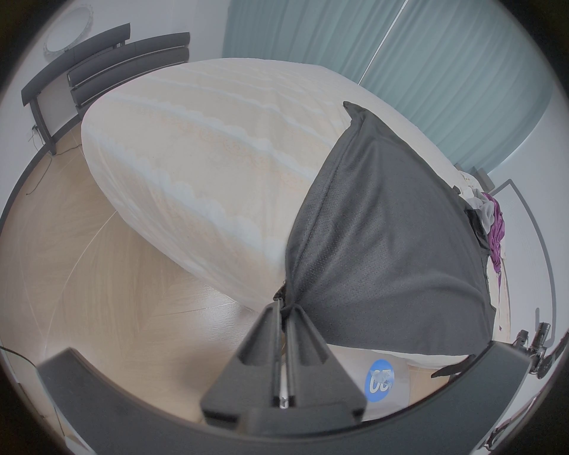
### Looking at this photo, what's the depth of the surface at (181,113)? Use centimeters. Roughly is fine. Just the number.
12

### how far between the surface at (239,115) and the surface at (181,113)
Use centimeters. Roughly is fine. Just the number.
6

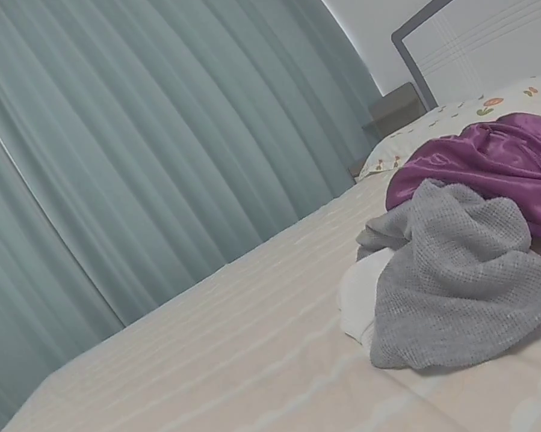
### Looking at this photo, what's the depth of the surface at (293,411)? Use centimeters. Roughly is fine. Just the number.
23

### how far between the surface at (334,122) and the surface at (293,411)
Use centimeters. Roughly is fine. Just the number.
154

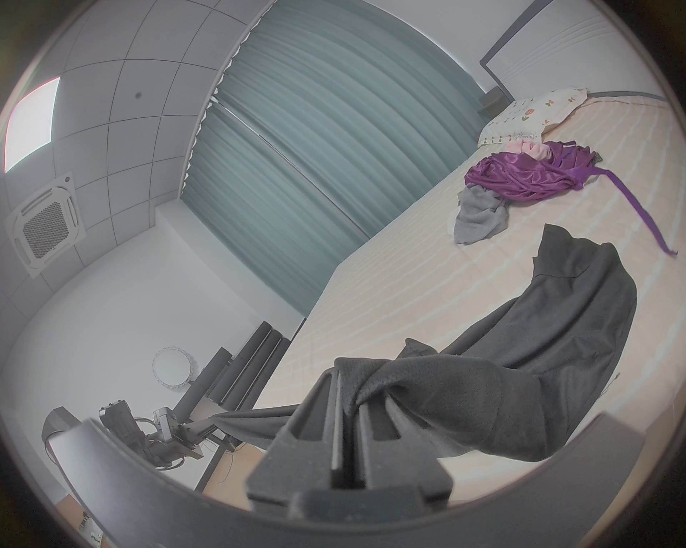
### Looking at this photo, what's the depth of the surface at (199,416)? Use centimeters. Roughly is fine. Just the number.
140

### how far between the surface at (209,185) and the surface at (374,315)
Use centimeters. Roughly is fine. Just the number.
270

